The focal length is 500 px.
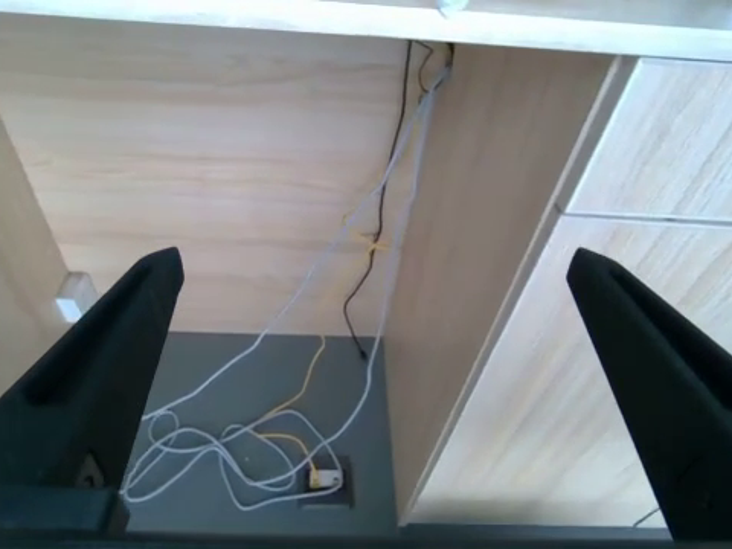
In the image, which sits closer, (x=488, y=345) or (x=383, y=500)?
(x=488, y=345)

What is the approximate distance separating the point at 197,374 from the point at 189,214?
0.397 m

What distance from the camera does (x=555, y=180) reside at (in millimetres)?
435

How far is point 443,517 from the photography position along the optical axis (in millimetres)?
939

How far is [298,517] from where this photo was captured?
1.020 meters

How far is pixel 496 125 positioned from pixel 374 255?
562 millimetres

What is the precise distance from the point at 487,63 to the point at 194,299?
85.5 cm

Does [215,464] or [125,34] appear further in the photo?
[215,464]

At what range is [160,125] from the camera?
891mm

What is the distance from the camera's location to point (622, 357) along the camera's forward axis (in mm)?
113

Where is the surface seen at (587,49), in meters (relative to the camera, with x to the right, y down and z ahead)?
(0.132, -0.134, 0.317)

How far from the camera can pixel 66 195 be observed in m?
0.980

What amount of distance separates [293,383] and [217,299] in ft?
0.877

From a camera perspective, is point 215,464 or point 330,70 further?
point 215,464

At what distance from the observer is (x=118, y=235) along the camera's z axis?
105.3cm

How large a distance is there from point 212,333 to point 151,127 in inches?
21.96

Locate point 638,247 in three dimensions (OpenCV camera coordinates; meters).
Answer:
(0.230, -0.022, 0.447)

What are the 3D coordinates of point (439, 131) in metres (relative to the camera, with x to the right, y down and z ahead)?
(0.116, -0.222, 0.818)

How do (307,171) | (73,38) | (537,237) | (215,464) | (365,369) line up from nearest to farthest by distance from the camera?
1. (537,237)
2. (73,38)
3. (307,171)
4. (215,464)
5. (365,369)

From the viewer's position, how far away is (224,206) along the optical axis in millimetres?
1017

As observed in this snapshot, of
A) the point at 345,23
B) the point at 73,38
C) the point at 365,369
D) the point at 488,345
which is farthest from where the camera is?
the point at 365,369

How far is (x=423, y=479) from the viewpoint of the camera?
0.839m

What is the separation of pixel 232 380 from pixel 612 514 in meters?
0.817
